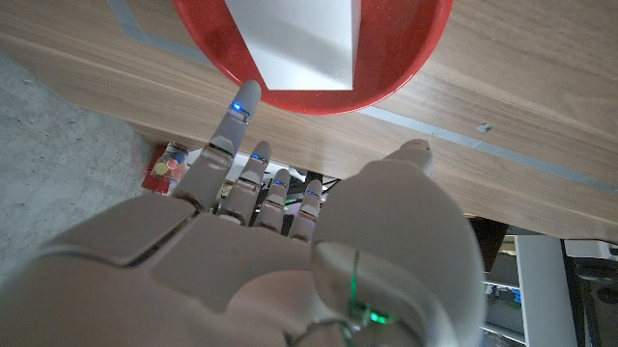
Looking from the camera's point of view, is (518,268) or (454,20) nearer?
(454,20)

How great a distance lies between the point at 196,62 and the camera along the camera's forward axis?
255 mm

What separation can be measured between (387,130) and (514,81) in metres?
0.13

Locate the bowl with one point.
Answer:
(406,58)

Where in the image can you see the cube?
(294, 43)

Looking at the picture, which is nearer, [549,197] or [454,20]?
[454,20]

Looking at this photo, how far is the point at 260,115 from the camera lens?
0.34 meters

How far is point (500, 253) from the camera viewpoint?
1679 millimetres

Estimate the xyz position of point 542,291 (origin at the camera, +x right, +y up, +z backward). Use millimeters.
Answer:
(1573, -692, -1419)

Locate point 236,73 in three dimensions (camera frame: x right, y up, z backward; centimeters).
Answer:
(-5.9, 8.3, -18.3)

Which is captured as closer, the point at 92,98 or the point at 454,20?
the point at 454,20

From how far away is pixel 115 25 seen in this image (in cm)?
22.8

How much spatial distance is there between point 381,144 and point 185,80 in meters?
0.30

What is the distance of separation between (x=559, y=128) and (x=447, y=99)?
137 millimetres

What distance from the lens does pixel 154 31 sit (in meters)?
0.23

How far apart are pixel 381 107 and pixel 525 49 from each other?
125 millimetres

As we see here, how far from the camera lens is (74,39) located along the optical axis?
25.8 cm

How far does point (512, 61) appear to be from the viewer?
18.4 cm

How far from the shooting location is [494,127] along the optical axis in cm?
26.2
